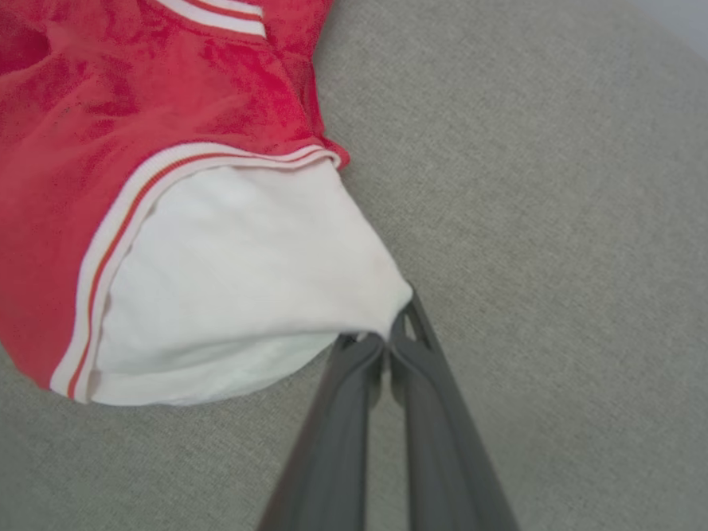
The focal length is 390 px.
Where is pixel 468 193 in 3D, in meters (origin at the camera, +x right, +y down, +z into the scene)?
(0.063, -0.040, 0.209)

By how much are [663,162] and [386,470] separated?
251 millimetres

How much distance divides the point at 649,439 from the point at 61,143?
31.9cm

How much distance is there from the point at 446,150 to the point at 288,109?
88mm

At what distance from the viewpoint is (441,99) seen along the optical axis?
21.8 cm

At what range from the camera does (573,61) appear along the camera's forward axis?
0.780ft

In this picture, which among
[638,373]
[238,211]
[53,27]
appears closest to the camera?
[238,211]

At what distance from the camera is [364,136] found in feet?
0.685

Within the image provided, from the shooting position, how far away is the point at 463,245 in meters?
0.204

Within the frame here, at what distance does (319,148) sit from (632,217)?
0.190 metres

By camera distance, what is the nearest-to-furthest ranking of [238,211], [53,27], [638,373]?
[238,211] < [53,27] < [638,373]

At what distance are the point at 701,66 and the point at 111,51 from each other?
0.386 meters

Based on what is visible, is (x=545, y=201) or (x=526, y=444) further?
(x=545, y=201)

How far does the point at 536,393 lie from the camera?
197 mm

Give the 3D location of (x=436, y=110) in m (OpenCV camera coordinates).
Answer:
(0.046, -0.088, 0.216)

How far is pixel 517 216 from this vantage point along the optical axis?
21.0cm

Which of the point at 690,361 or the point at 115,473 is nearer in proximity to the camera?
the point at 115,473

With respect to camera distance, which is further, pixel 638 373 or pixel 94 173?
pixel 638 373

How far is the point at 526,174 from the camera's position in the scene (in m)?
0.215

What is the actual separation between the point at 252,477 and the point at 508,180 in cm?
20.3

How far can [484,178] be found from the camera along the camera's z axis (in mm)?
212

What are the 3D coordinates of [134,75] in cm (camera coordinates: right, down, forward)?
(-10.2, -8.9, 18.5)

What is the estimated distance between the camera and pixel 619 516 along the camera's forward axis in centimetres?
19.1
